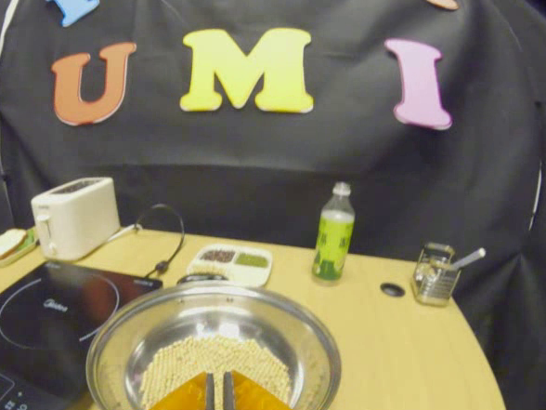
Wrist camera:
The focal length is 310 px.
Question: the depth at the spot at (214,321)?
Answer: 0.372 meters

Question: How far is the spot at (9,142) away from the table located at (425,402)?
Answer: 1.313 meters

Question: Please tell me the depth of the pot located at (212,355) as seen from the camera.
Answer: 0.330 meters

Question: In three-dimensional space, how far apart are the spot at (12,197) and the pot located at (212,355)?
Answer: 0.967 meters

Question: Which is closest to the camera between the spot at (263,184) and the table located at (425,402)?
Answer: The table located at (425,402)

